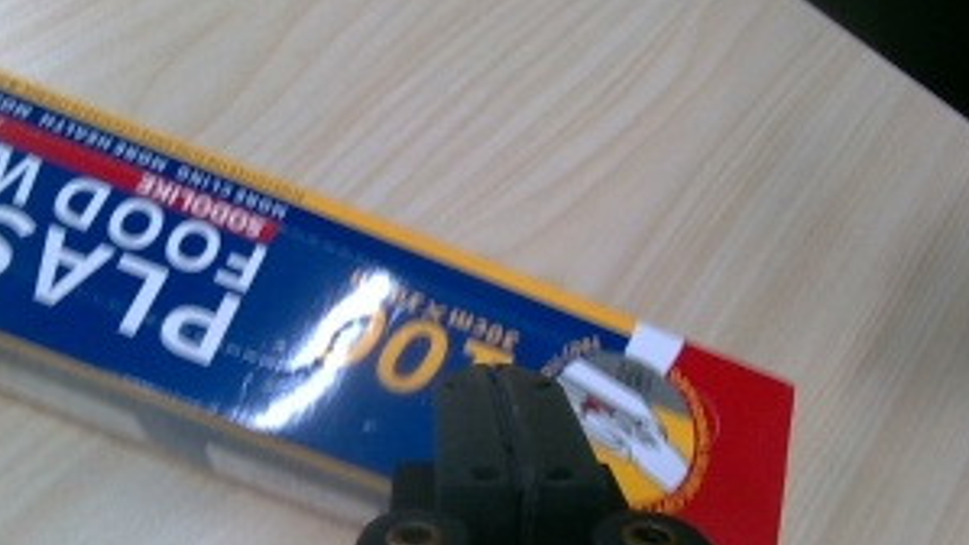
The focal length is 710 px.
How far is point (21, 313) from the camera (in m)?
0.128
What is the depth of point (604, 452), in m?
0.136
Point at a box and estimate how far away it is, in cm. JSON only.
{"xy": [50, 251], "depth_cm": 13.3}
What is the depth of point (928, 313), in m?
0.235
